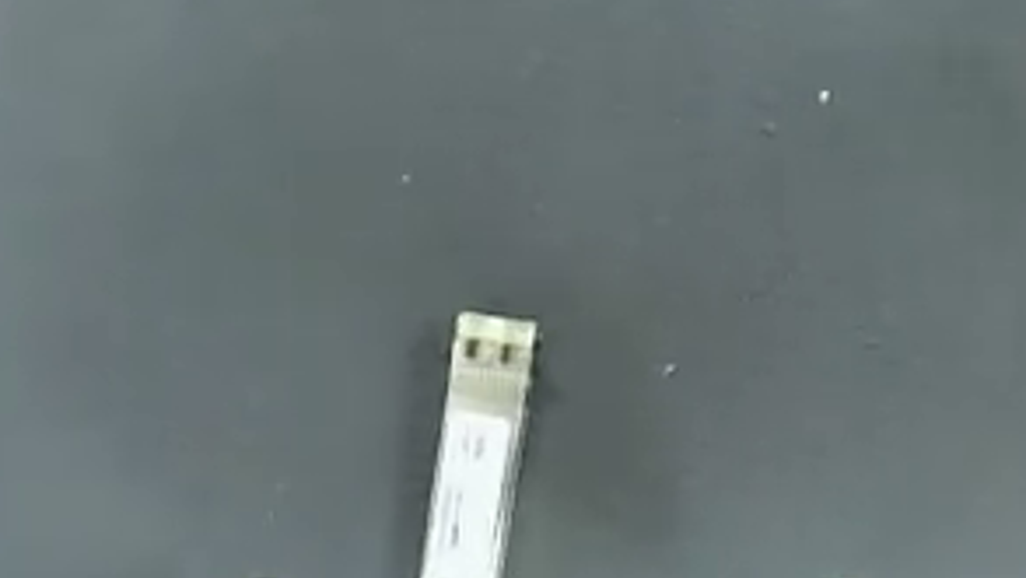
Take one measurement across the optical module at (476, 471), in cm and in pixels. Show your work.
Physical size: about 1.5 cm
Edges: (434, 465), (517, 477)
Apparent size = sqrt((517 - 434)^2 + (477 - 465)^2) = 84 px
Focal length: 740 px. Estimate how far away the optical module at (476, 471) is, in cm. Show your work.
Depth = focal length * physical size / apparent size = 740 * 1.5 / 84 = 13.2 cm
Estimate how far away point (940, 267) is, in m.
0.129
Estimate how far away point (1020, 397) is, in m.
0.125
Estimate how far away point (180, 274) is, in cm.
14.3
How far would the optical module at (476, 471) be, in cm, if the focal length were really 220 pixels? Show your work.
Depth = focal length * physical size / apparent size = 220 * 1.5 / 84 = 3.9 cm
